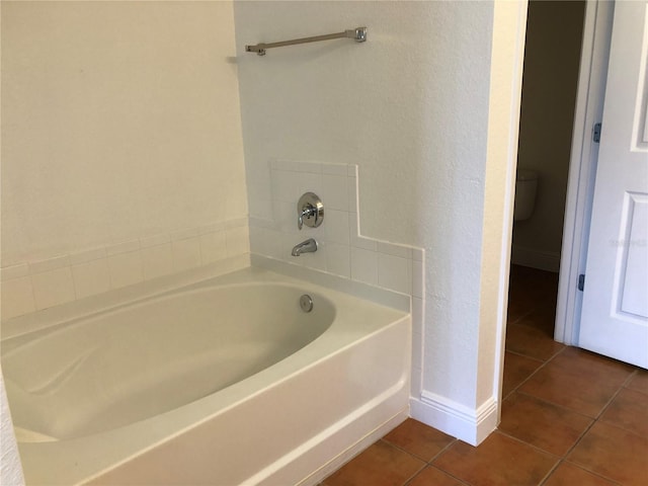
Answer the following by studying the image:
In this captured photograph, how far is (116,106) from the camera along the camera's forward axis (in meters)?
1.98

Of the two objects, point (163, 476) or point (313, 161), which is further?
point (313, 161)

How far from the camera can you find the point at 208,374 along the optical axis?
220cm

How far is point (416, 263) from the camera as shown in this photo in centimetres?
189

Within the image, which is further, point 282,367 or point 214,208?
point 214,208

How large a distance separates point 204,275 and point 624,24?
2.01 meters

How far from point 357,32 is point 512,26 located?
52 centimetres

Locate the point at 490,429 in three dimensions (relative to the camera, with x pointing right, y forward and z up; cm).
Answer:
(61, 194, -68)

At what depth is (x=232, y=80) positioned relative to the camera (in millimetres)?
2355

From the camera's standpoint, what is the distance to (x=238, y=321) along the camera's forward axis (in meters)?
2.35

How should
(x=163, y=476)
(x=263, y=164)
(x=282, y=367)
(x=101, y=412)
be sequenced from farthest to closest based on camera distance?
(x=263, y=164), (x=101, y=412), (x=282, y=367), (x=163, y=476)

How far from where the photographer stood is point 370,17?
1.84 m

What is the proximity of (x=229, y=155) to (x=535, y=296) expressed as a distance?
2.00m

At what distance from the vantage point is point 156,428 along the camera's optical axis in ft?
4.33

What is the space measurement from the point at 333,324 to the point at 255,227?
2.60 ft

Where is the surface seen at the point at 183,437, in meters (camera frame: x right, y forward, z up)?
(-0.35, 1.32, -0.48)

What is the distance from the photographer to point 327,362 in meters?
1.67

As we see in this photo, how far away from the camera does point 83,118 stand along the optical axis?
1.90 metres

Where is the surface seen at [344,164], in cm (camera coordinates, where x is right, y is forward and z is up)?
(8, 204, 30)

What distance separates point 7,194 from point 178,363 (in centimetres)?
90

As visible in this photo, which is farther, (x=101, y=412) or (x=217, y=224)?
(x=217, y=224)

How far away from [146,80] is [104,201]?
0.50 metres

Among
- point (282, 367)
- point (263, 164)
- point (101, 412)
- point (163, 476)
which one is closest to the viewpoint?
point (163, 476)
